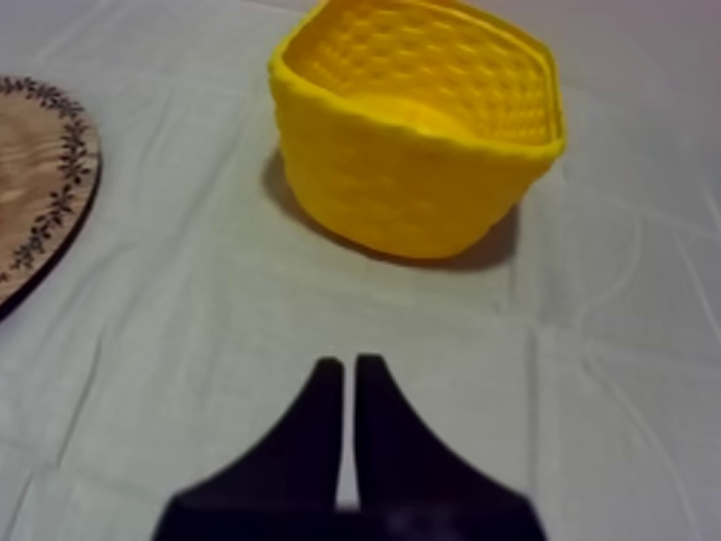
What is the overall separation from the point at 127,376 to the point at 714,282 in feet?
1.52

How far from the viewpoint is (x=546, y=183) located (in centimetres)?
45.9

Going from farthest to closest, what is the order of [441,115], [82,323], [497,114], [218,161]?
[441,115] → [497,114] → [218,161] → [82,323]

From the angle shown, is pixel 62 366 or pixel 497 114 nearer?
pixel 62 366

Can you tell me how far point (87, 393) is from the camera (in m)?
0.26

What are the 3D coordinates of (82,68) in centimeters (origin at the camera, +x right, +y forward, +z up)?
(-26.0, 45.1, 18.8)

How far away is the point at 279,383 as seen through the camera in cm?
29.0

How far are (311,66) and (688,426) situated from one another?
0.37 metres

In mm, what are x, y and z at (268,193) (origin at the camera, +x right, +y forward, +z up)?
(-64, 383, 53)

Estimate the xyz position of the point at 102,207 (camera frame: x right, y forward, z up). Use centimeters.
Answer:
(-17.2, 34.5, 4.2)

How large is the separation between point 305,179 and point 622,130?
0.41 metres

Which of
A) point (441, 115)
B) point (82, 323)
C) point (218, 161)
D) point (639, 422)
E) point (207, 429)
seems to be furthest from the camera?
point (441, 115)

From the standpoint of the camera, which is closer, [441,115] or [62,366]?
[62,366]

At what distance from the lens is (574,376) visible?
1.083 ft

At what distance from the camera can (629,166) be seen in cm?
51.4

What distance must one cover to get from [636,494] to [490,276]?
0.17 m

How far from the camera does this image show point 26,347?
268 mm

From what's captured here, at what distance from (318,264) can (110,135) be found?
0.20 metres

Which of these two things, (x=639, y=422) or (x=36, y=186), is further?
(x=36, y=186)

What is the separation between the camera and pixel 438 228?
33.4 cm

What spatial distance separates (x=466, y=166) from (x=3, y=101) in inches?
15.14

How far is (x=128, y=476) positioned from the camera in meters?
0.24

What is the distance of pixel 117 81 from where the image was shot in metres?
0.44
